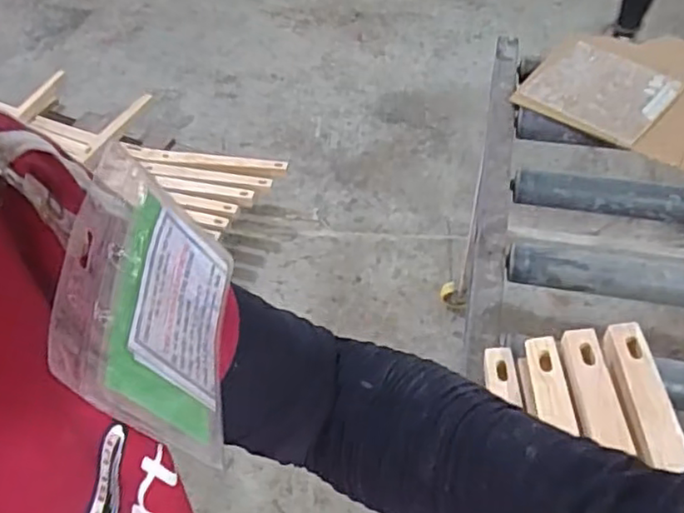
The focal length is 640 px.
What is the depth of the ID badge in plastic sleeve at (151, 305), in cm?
23.8
